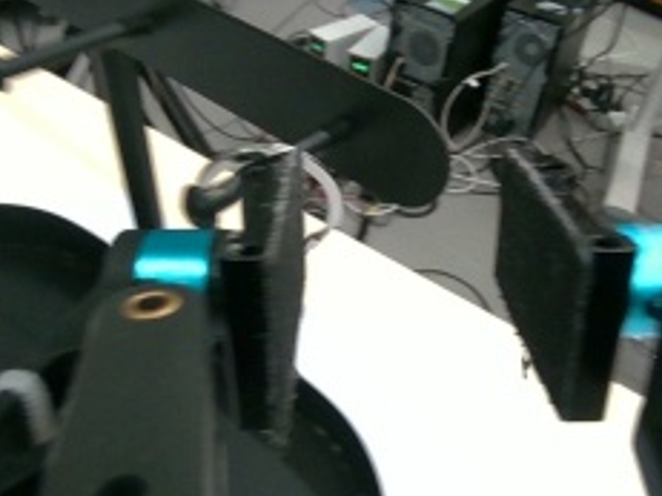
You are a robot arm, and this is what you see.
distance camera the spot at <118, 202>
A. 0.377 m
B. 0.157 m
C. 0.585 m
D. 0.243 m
A. 0.377 m
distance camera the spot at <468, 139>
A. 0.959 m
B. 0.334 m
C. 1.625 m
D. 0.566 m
C. 1.625 m
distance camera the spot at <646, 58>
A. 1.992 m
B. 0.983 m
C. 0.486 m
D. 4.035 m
A. 1.992 m
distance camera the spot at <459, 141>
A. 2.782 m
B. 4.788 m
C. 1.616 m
C. 1.616 m
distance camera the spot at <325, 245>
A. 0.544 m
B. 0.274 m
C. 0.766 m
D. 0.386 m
D. 0.386 m
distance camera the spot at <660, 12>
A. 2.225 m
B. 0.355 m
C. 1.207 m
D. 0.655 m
A. 2.225 m
